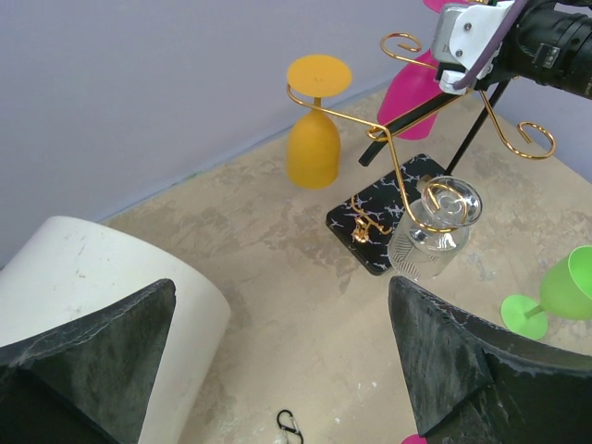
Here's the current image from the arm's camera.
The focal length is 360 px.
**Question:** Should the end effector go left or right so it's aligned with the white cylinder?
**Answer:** Left.

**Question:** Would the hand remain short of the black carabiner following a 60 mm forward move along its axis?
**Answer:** No.

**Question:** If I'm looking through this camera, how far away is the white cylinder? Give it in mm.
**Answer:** Approximately 313 mm.

